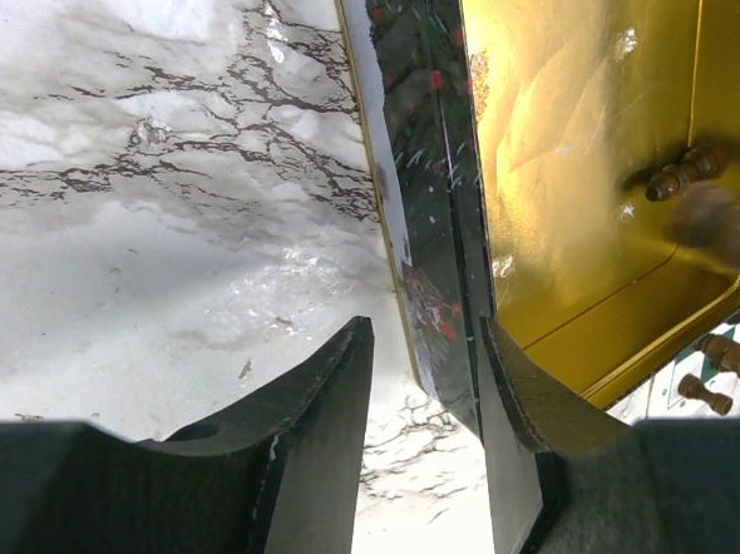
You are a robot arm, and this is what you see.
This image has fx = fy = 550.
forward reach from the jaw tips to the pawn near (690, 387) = 8.6 centimetres
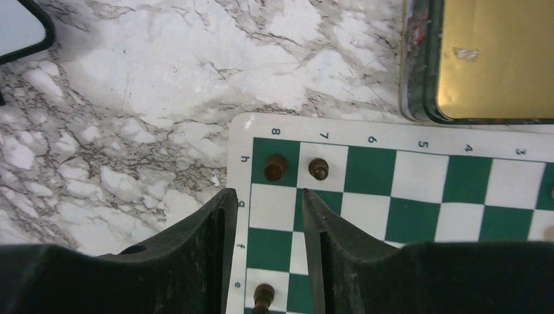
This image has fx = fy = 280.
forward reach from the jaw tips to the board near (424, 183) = 4.5 centimetres
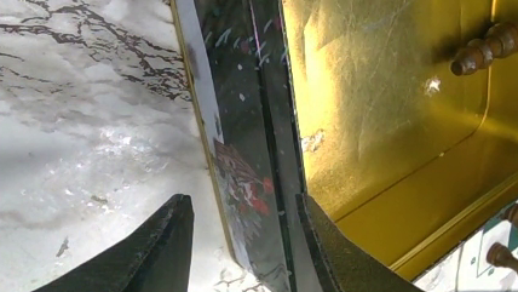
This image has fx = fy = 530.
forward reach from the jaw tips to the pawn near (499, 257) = 8.8 centimetres
